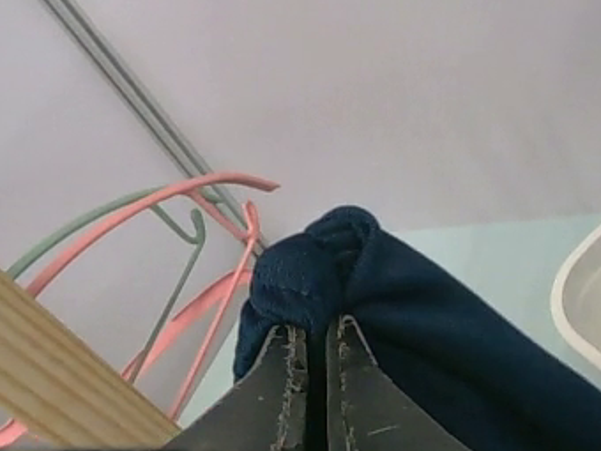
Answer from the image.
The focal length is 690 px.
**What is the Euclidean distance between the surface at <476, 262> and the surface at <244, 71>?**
Approximately 16.0 inches.

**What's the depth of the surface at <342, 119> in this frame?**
Estimated at 36.9 inches.

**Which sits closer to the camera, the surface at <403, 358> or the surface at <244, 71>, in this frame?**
That's the surface at <403, 358>.

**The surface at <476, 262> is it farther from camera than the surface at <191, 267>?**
no

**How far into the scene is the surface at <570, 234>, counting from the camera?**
33.9 inches or so.

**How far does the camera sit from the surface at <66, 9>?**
Approximately 39.1 inches.

